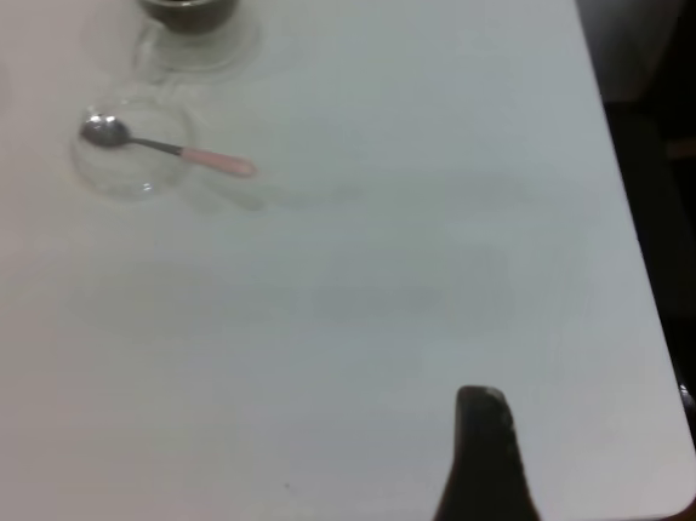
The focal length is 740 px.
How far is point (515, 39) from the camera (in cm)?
60.1
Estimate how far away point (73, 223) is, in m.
0.50
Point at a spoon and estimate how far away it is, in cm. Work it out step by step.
Location: (102, 130)
Endpoints: (83, 125), (254, 168)
Span in pixels = sqrt((254 - 83)^2 + (168 - 125)^2) = 176 px
True span: about 12.9 cm
Depth = focal length * true span / span in pixels = 740 * 12.9 / 176 = 54.2 cm
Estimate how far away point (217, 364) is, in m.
0.46
